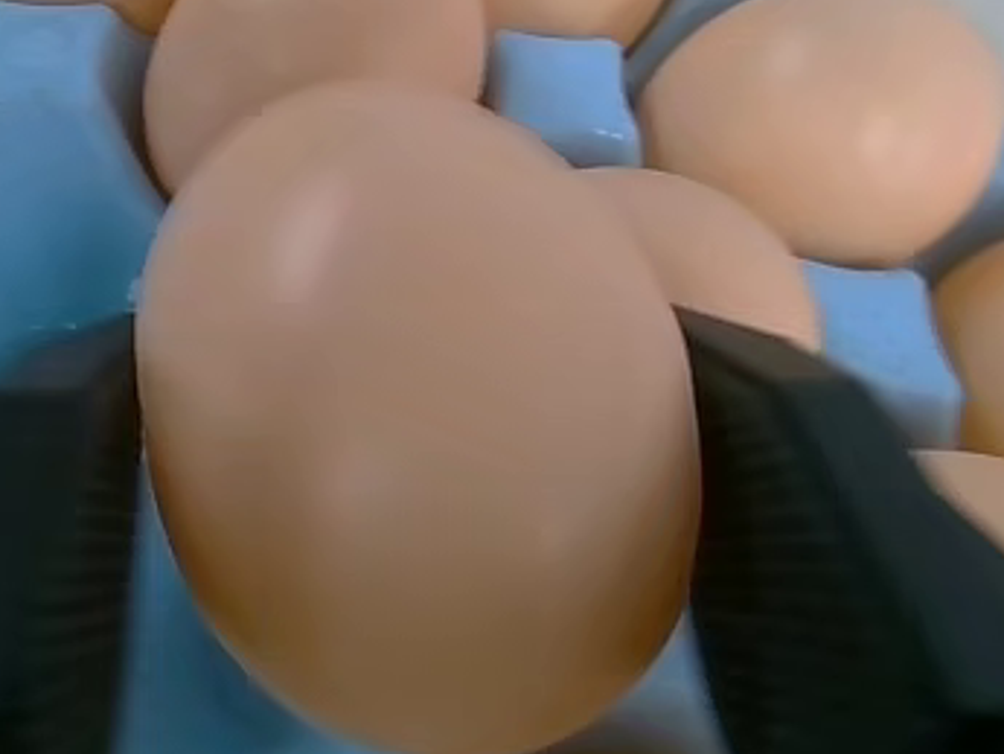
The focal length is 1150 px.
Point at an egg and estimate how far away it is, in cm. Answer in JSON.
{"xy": [417, 379], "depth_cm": 7.7}
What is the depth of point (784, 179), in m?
0.139
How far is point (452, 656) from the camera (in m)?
0.077
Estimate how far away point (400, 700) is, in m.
0.078
